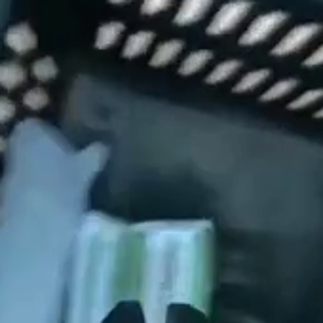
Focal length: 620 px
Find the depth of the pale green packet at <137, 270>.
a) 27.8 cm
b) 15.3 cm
b) 15.3 cm
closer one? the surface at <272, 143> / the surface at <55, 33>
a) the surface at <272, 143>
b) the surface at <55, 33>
b) the surface at <55, 33>
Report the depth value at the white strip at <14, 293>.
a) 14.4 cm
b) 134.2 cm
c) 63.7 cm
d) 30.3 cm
a) 14.4 cm
